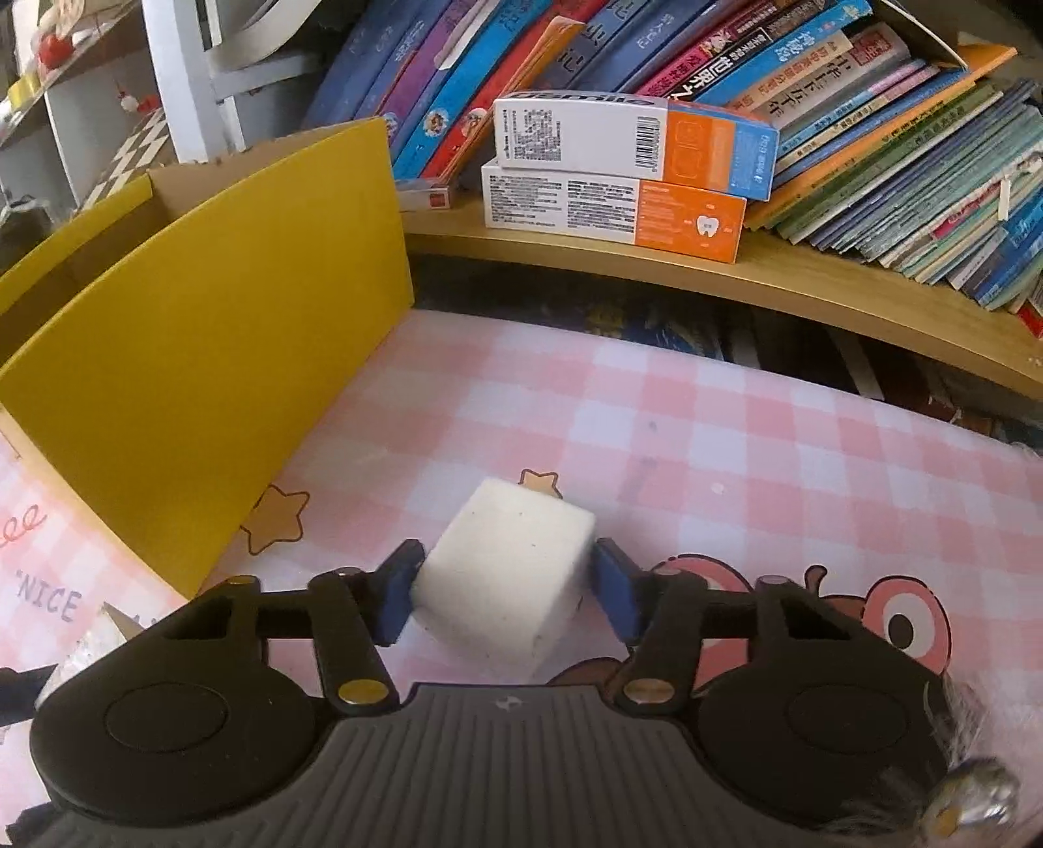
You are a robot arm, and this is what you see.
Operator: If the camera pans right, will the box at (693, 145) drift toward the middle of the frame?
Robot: yes
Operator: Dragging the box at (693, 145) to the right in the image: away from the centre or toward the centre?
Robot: away from the centre
